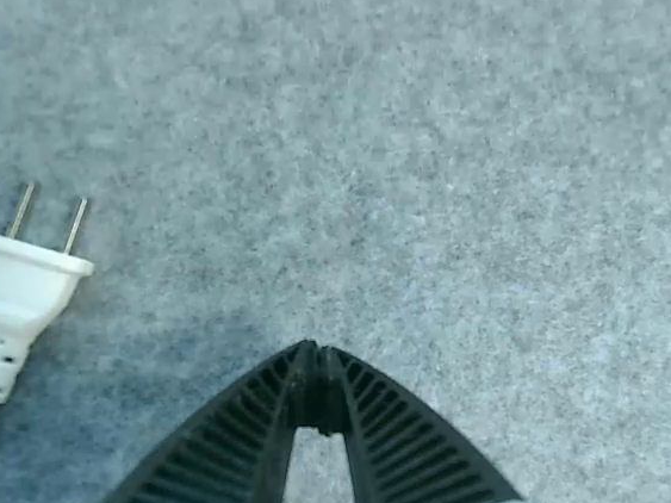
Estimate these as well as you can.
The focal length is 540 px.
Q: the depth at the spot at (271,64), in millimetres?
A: 160 millimetres
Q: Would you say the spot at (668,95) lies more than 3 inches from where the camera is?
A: yes
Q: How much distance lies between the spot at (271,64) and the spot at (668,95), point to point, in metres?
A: 0.127 metres
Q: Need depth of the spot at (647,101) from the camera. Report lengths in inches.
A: 6.7 inches
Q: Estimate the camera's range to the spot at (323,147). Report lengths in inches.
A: 6.1 inches
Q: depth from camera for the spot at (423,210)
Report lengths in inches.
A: 6.1 inches
